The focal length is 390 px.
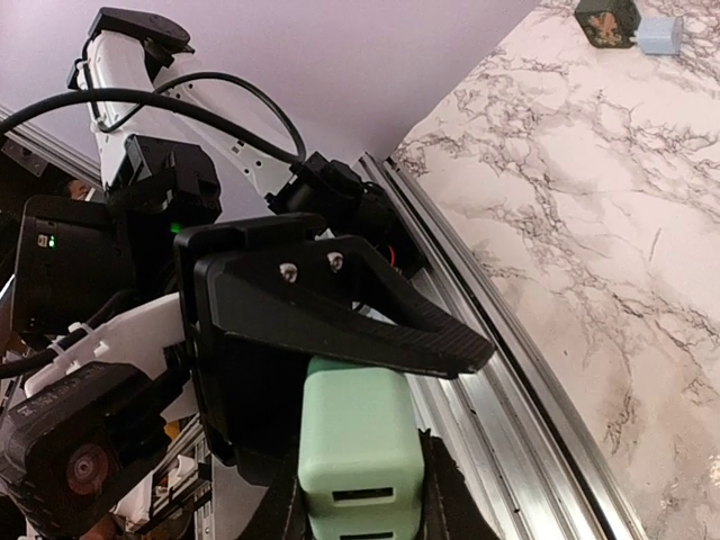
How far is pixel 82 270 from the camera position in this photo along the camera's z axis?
0.15 meters

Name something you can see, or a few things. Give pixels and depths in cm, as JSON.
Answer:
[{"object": "plug", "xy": [354, 440], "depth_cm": 7.4}]

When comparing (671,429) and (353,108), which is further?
(353,108)

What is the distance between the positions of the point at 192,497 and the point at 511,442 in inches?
23.54

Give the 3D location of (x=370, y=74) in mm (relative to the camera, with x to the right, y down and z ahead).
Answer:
(32, -316, 586)

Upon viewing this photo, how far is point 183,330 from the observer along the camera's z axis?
13.2 cm

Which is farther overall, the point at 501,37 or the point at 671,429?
the point at 501,37

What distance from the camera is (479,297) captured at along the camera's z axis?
0.34 m

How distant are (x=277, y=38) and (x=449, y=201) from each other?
37.1cm

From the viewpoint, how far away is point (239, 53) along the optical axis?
0.53m

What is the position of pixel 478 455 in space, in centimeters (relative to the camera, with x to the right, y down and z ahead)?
(9.8, 14.4, 26.5)

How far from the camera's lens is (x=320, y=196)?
1.311 feet

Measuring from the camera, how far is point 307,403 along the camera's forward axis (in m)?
0.09

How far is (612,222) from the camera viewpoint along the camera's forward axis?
26.3 cm

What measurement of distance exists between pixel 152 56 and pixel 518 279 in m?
0.41

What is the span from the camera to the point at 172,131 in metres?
0.26

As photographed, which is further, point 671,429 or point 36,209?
point 671,429

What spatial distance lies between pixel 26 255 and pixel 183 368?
87mm
